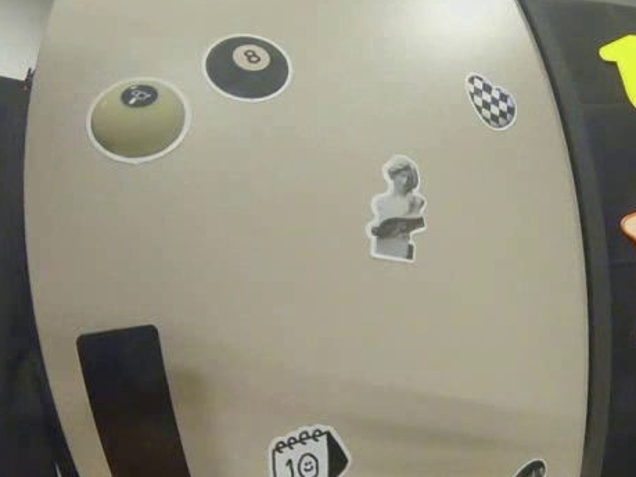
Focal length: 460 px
Estimate the camera's range to the open cabinet door near (x=312, y=301). Answer in inches. Tell me briefly.
7.9 inches or so.
What's the distance to the point at (x=301, y=132) from the camera position (inches)? Tell me briefly.
I'd estimate 8.3 inches.
Which of the point at (x=525, y=78) or the point at (x=444, y=169) is the shorter distance from the camera? Tell me briefly.
The point at (x=444, y=169) is nearer.
which is nearer, the point at (x=312, y=268) or the point at (x=391, y=49)
Tell me briefly.
The point at (x=312, y=268) is closer.
Depth to the point at (x=272, y=210), please. Answer in inches. Tell me briefly.
Around 7.8 inches.
How far away does the point at (x=268, y=137) sit from the point where this was shot (inches)? Tell me briefly.
About 7.9 inches from the camera.
Calculate the distance from the point at (x=301, y=132) to the open cabinet door near (x=312, y=301). Answer in inches. Tell me briefly.
Looks like 3.6 inches.
